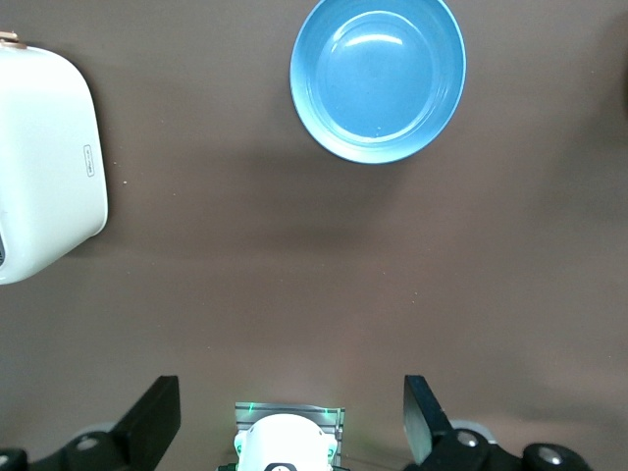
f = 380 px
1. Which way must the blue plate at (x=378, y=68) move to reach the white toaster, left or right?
Left.
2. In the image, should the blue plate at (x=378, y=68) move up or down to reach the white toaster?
Down.
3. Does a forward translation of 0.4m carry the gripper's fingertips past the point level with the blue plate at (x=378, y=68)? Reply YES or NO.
YES.
